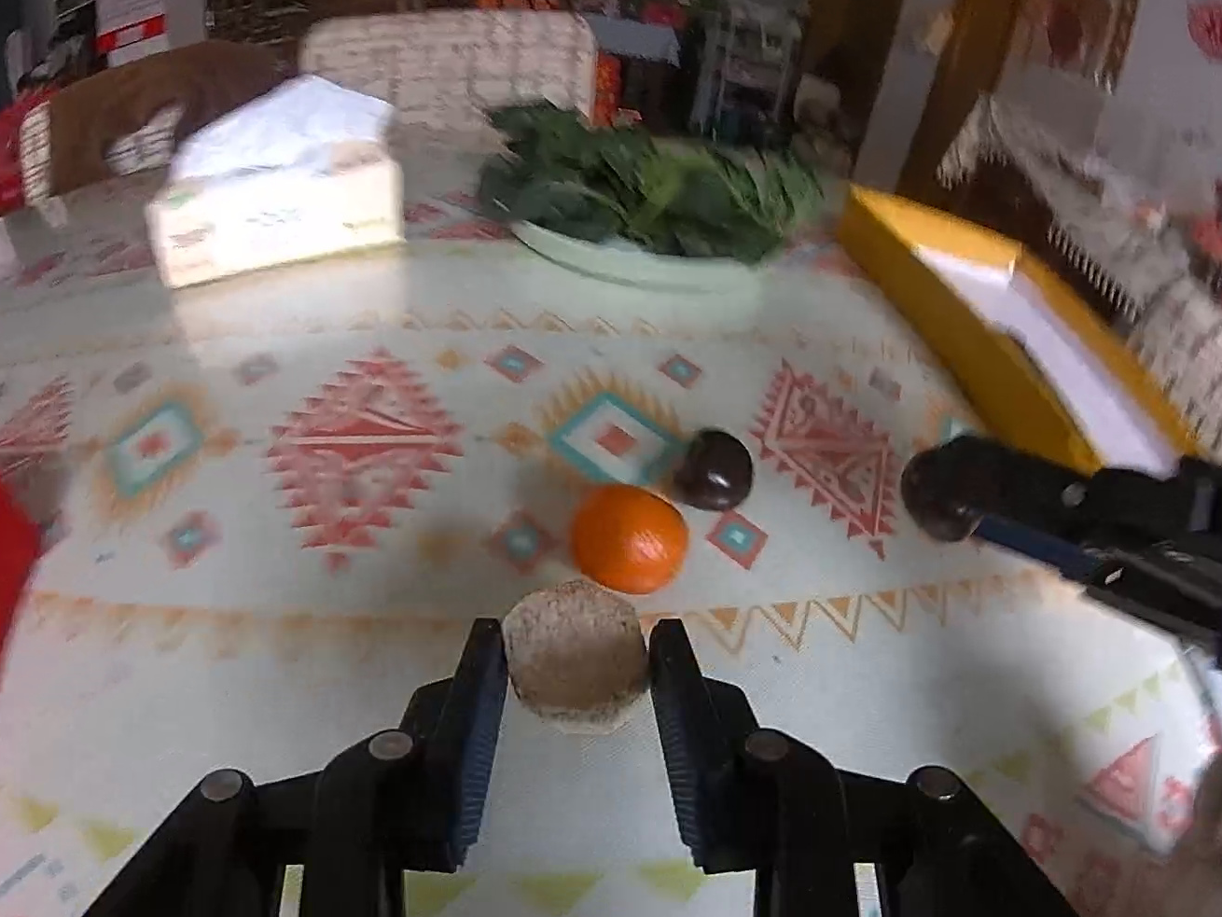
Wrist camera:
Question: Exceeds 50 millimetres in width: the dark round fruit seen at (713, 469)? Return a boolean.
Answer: false

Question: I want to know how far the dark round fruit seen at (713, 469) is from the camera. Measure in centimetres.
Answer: 18 centimetres from the camera.

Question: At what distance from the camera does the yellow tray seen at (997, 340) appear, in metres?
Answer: It's 0.24 metres away.

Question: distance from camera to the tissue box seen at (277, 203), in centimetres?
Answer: 24 centimetres, roughly.

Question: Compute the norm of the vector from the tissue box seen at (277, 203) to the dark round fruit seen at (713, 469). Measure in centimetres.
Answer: Estimated: 25 centimetres.

